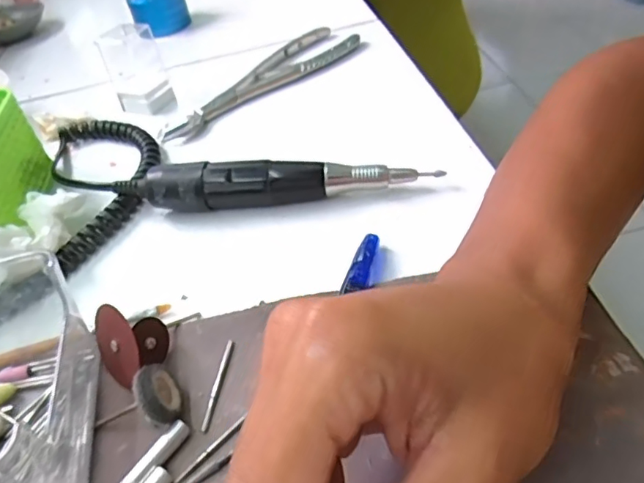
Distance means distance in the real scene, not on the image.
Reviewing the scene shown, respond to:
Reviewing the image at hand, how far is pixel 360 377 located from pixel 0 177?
0.279 metres

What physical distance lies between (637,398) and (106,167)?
344 millimetres

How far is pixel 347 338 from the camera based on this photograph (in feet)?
0.416

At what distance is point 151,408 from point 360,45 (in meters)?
0.367

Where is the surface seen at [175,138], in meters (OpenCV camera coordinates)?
(-0.107, -0.075, 0.391)

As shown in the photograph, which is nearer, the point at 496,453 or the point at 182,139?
the point at 496,453

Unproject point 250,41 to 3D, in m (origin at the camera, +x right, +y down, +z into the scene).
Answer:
(-0.103, -0.285, 0.765)

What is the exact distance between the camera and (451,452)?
13.2cm

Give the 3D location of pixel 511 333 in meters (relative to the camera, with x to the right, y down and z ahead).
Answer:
(0.052, 0.025, 0.150)

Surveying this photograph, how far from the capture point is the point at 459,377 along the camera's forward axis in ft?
0.442

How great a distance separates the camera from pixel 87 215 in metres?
0.349

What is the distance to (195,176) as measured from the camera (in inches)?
12.42

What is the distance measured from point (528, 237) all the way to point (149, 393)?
155mm

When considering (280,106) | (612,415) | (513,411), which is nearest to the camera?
(513,411)

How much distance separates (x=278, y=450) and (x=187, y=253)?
0.212 meters

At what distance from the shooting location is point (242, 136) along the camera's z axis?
1.339 ft

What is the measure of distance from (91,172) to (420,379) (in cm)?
32.6

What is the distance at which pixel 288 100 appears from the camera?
0.432 m

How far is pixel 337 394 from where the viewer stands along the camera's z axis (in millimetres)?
121

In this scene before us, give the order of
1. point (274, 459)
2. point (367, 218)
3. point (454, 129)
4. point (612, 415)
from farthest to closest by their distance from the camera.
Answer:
point (454, 129) → point (367, 218) → point (612, 415) → point (274, 459)

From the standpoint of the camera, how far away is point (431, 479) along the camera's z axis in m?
0.130

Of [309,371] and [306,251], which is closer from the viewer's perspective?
[309,371]
